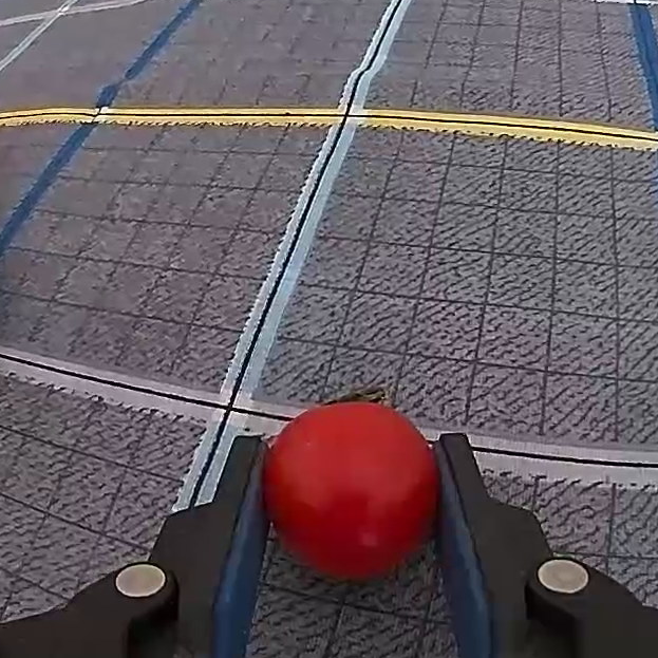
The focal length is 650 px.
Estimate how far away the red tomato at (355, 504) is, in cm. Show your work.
Real size ~ 3.1 cm
Endpoints: (329, 402), (375, 578)
Apparent size = sqrt((375 - 329)**2 + (578 - 402)**2) = 182 px
Depth = focal length * real size / apparent size = 650 * 3.1 / 182 = 11.1 cm
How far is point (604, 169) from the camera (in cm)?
17.8
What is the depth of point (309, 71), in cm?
23.3
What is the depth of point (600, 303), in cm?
14.8
